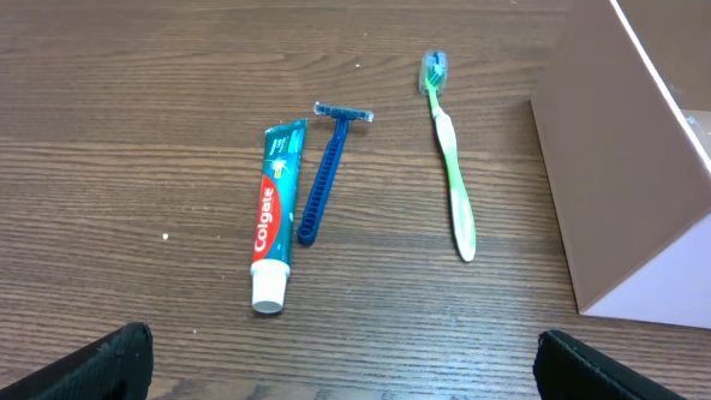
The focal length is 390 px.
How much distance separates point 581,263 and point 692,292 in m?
0.047

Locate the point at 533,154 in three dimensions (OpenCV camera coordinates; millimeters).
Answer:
(128, -33, 281)

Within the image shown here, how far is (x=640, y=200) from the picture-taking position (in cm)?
17.1

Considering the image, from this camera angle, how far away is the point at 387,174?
10.54 inches

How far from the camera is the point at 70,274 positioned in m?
0.219

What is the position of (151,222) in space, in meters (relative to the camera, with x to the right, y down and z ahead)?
(-0.128, 0.014, 0.242)

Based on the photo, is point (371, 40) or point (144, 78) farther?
point (371, 40)

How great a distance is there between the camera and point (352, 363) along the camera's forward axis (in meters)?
0.192

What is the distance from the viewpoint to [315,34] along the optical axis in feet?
1.234

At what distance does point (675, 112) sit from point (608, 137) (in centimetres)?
4.3

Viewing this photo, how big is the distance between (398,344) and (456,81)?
229 millimetres

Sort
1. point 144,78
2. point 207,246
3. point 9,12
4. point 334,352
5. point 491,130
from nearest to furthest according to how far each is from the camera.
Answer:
point 334,352, point 207,246, point 491,130, point 144,78, point 9,12

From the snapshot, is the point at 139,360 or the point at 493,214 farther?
the point at 493,214

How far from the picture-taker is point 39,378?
64 mm

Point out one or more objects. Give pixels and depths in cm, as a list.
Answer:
- toothpaste tube (272, 222): 21.8 cm
- container (634, 193): 17.5 cm

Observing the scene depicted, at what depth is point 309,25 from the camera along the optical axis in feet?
1.264

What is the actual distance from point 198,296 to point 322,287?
0.224 feet

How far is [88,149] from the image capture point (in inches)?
11.02
